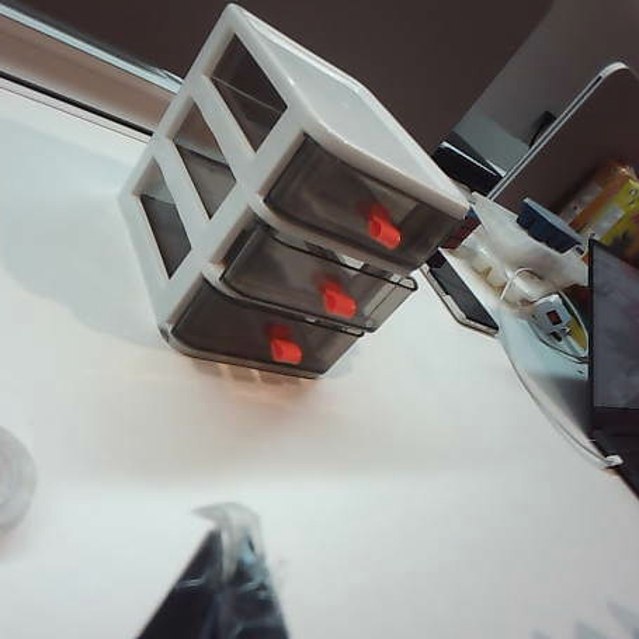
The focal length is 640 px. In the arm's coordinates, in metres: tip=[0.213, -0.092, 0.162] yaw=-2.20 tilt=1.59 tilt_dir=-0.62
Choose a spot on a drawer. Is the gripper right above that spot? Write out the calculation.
Drawer: at (275, 270)
Spot straight below the gripper: below the image
Error right in the image ~ 0.037 m
Error up in the image ~ 0.258 m
Image right, in the arm's axes = (cos(yaw), sin(yaw)) = (cos(-2.20), sin(-2.20)) = (-0.589, -0.808)
Image up, in the arm's axes = (-sin(yaw), cos(yaw)) = (0.808, -0.589)
Move = error right * image right + error up * image up = 0.037 * (-0.589, -0.808) + 0.258 * (0.808, -0.589) = (0.187, -0.182) m
New position = tip + move = (0.213, -0.092) + (0.187, -0.182) = (0.400, -0.274) m
Distance to move = sqrt(0.187**2 + (-0.182)**2) = 0.261 m
Lined up (within 0.02 m)? 0.261 >= 0.02, so no
